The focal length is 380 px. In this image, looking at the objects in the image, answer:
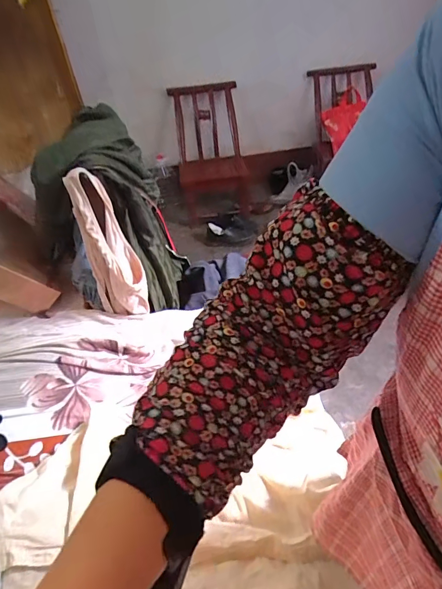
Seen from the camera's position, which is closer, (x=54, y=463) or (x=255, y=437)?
(x=255, y=437)

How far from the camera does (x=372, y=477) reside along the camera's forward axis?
404 millimetres

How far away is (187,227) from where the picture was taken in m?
2.676

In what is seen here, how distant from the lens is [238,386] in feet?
0.806

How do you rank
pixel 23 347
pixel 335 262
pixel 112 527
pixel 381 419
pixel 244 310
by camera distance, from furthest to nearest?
pixel 23 347 > pixel 381 419 > pixel 244 310 > pixel 335 262 > pixel 112 527

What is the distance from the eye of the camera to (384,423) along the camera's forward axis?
1.106 feet

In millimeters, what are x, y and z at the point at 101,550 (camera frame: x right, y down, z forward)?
(-58, 125, 187)

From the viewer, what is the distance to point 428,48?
0.199m

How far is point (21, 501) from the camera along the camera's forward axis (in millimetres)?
616

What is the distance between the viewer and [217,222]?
2383mm

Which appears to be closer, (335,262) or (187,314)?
(335,262)

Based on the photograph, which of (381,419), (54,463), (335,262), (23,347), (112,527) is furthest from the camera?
(23,347)

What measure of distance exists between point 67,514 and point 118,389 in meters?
0.262

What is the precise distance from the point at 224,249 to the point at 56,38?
1282 millimetres

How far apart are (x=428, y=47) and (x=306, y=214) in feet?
0.340

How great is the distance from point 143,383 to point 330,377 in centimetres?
63.8

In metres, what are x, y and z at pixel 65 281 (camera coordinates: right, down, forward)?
(-0.368, -0.031, 0.911)

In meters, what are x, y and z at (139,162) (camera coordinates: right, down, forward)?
(-0.196, -0.318, 0.929)

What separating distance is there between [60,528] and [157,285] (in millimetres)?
574

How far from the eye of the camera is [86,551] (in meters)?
0.185

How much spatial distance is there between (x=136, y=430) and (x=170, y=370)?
43 mm

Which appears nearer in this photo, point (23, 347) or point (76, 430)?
point (76, 430)

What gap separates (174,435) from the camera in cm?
22.4
